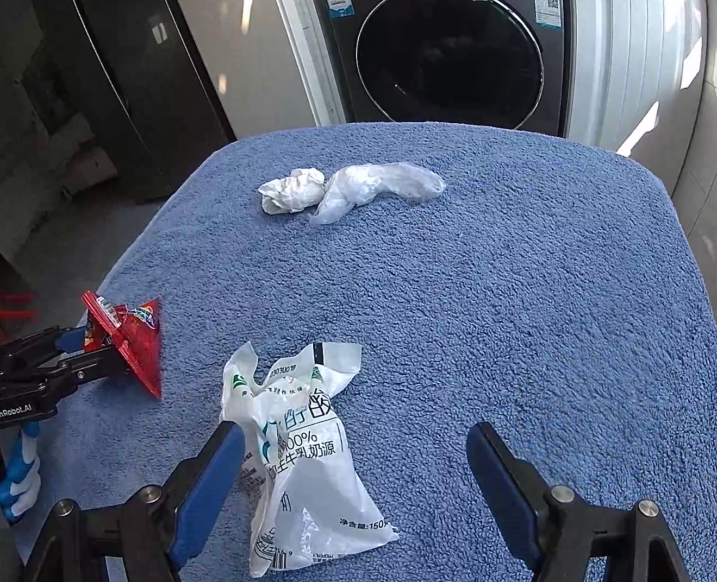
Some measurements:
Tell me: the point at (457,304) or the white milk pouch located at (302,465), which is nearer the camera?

white milk pouch located at (302,465)

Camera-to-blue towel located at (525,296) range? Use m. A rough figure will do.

0.19

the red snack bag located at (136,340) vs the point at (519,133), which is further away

point at (519,133)

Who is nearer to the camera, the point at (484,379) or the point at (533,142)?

point at (484,379)

